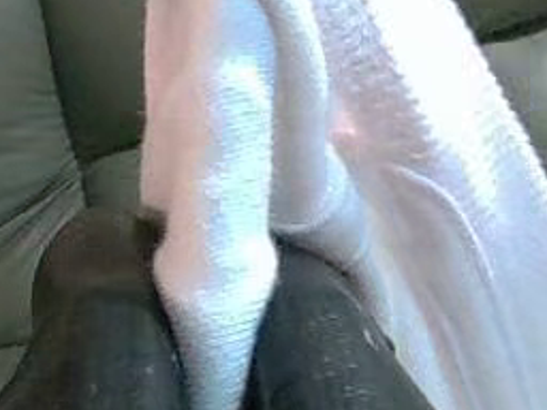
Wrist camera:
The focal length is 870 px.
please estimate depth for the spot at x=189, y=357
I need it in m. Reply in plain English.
0.067 m or so.
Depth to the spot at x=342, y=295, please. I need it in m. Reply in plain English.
Somewhere near 0.074 m.
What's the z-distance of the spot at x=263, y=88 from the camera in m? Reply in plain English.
Around 0.074 m.
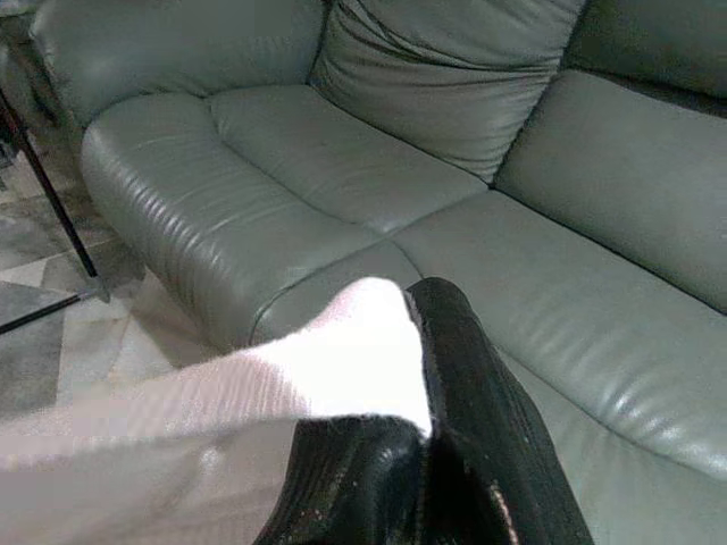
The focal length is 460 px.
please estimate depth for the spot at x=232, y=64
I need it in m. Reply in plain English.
0.910 m or so.
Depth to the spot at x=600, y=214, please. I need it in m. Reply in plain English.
Somewhere near 0.740 m.
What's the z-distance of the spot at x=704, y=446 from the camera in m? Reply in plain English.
Around 0.490 m.
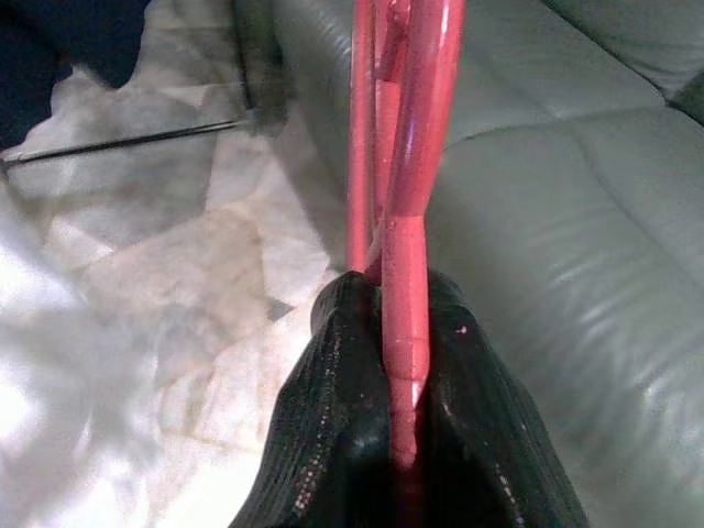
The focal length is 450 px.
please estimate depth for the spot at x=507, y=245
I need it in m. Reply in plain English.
0.514 m or so.
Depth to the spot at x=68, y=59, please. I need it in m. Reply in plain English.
Somewhere near 0.532 m.
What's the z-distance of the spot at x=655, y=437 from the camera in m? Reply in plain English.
Around 0.419 m.
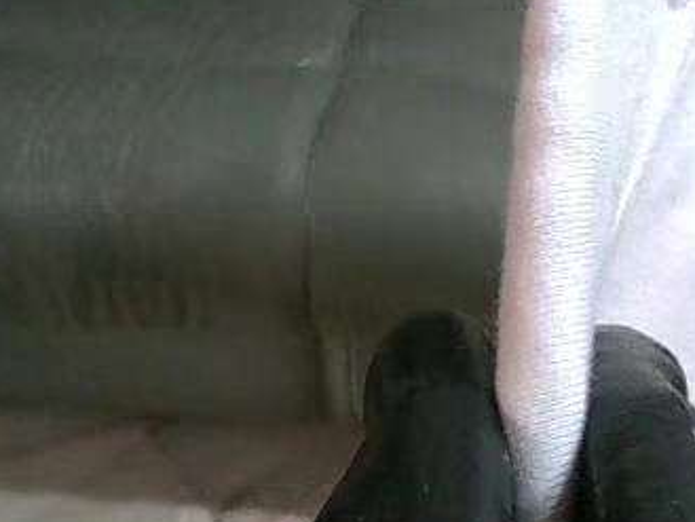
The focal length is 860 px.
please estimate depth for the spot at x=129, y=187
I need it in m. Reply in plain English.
0.759 m or so.
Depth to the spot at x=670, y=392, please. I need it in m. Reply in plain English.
Somewhere near 0.067 m.
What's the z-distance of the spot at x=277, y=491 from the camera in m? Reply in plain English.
Around 0.962 m.
